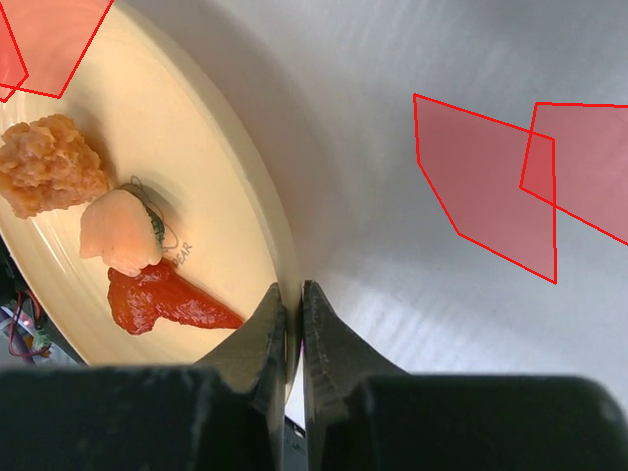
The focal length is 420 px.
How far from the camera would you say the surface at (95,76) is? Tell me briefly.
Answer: Depth: 16.0 centimeters.
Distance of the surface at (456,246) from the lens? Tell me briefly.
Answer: The surface at (456,246) sits about 13.6 centimeters away.
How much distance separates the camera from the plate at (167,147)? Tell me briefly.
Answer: It's 15.6 centimeters away.
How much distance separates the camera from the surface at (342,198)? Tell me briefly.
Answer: Estimated at 14.8 centimeters.
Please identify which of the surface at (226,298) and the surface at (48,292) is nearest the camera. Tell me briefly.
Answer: The surface at (226,298) is closest.
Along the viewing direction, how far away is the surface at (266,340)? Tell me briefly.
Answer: Close to 9.0 centimeters.
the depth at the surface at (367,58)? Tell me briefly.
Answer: The camera is 12.6 centimeters from the surface at (367,58).
